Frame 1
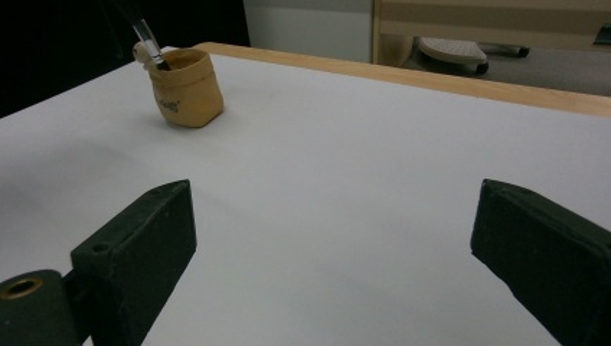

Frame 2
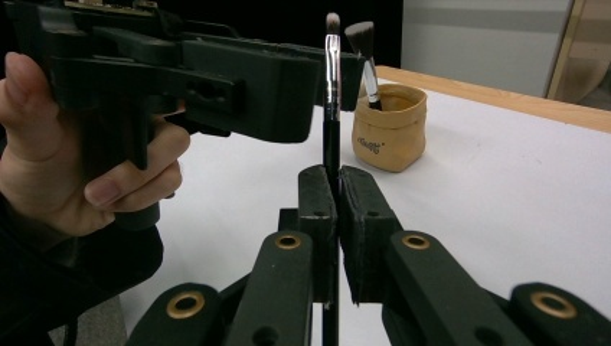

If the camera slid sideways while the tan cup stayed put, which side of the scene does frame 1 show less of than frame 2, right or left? Left.
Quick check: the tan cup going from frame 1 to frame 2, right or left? Right.
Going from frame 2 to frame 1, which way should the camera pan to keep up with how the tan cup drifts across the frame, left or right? Left.
